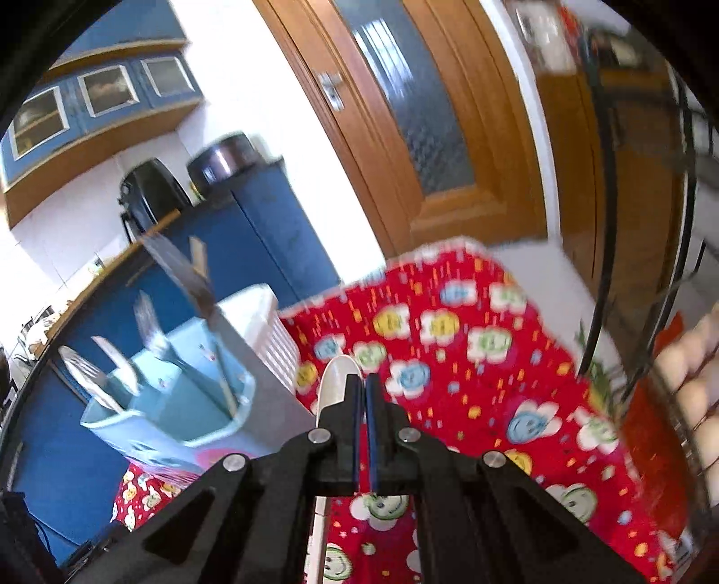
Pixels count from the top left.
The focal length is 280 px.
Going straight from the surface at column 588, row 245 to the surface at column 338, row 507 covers 103.4 cm.
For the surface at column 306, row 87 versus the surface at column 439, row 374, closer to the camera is the surface at column 439, row 374.
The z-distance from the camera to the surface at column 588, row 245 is 68.9 cm.
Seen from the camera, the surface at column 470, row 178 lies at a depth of 104.8 cm.
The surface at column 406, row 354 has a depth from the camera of 24.8 cm.
